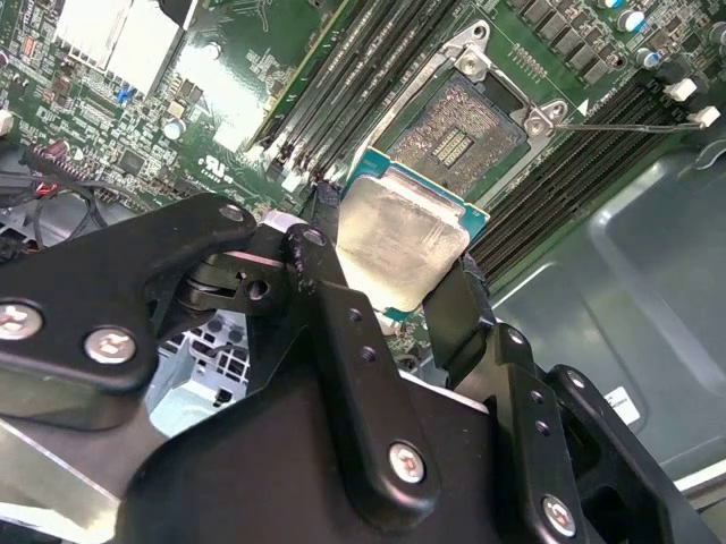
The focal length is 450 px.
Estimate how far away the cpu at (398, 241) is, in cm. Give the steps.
Physical size ≈ 4.2 cm
Endpoints: (339, 207), (448, 271)
Size in pixels = √((448 - 339)² + (271 - 207)²) = 126 px
Distance from the camera = focal length · physical size / size in pixels = 450 · 4.2 / 126 = 15.0 cm
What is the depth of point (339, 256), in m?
0.147
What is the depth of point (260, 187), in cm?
25.1
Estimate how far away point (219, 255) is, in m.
0.098
